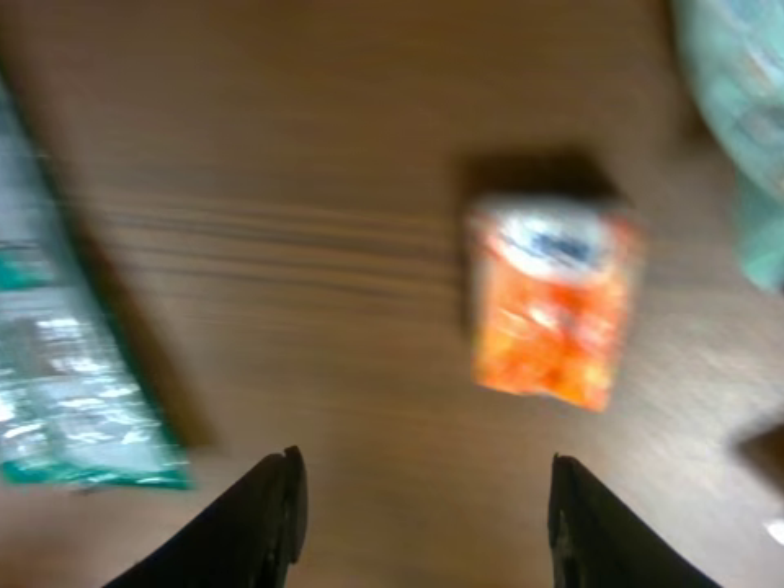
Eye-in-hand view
- Which half of the photo should I crop off to remove the long green packet near (5, 325), left or right?
(A) right (B) left
- B
- Would 'it's to the left of the long green packet near (5, 325)' be a correct hint for locating the orange-and-white crinkly plastic packet near (557, 247) in this photo?
(A) yes (B) no
- B
- To extend this photo's scene beyond the gripper, continuing away from the orange-and-white crinkly plastic packet near (557, 247), should I add canvas on the right or left edge?
(A) left (B) right
- A
